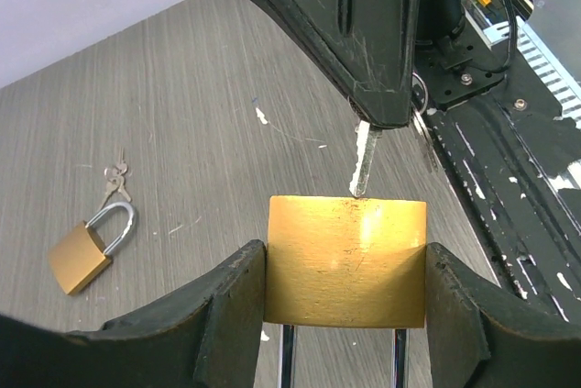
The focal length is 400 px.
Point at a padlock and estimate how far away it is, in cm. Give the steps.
Location: (78, 257)
Edge pixels: (56, 278), (133, 208)
Size in the image = sqrt((133 - 56)^2 + (278 - 208)^2) = 104 px
Real size: about 10.1 cm
Distance = focal length * real size / size in the image = 400 * 10.1 / 104 = 38.8 cm
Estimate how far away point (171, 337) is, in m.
0.067
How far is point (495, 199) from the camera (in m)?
0.323
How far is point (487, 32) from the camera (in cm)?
39.9
